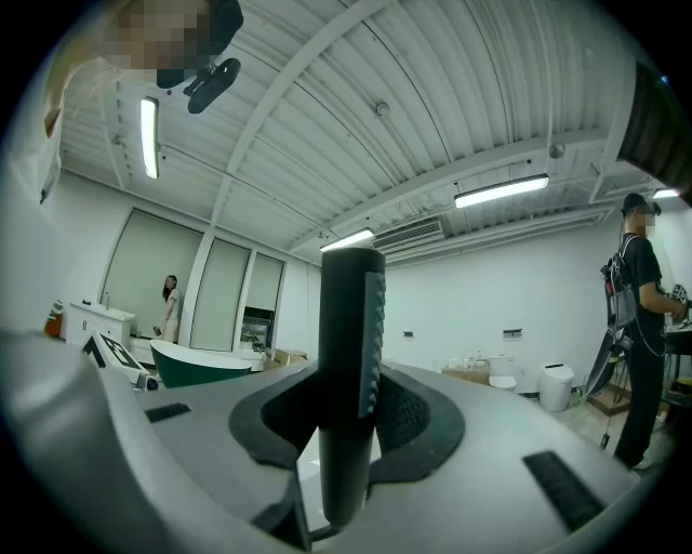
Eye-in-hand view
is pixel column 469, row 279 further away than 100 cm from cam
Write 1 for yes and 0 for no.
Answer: 1
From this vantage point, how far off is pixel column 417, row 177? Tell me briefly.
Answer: Pixel column 417, row 177 sits about 172 cm away.
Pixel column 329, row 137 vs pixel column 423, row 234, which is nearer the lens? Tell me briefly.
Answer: Pixel column 329, row 137.
